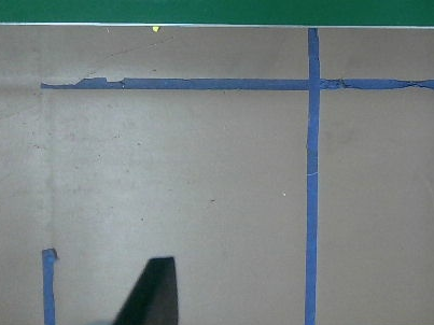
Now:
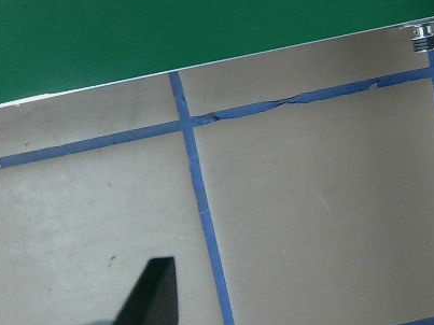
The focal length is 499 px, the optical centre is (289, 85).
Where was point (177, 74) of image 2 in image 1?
[316, 36]
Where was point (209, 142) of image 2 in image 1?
[332, 107]
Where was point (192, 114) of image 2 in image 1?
[322, 76]
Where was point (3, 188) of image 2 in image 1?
[121, 109]
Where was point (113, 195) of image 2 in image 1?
[227, 139]
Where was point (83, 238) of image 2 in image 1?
[188, 175]
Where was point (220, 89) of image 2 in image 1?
[355, 58]
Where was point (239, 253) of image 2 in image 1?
[336, 222]
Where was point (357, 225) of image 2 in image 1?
out of view
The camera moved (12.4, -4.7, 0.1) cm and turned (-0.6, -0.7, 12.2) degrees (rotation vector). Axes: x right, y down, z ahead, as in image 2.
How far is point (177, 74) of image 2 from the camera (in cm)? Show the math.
In image 1: (316, 36)
Lens distortion: small
Without the rotation = (316, 36) rotated by (0.6, 0.7, -12.2) degrees = (311, 25)
Parallax in x = 311 - 177 = 134 px
Pixels from centre = 311 - 289 = 22 px
Depth = (focal length · move right - pixels from centre · move ahead) / parallax = (499 · 12.4 - 22 · 0.1) / 134 = (6187.6 - 2.2) / 134 = 6185.4 / 134 = 46.2 cm
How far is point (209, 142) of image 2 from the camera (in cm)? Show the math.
In image 1: (332, 107)
Lens distortion: small
Without the rotation = (332, 107) rotated by (0.6, 0.7, -12.2) degrees = (341, 92)
Parallax in x = 341 - 209 = 132 px
Pixels from centre = 341 - 289 = 52 px
Depth = (focal length · move right - pixels from centre · move ahead) / parallax = (499 · 12.4 - 52 · 0.1) / 132 = (6187.6 - 5.2) / 132 = 6182.4 / 132 = 46.8 cm
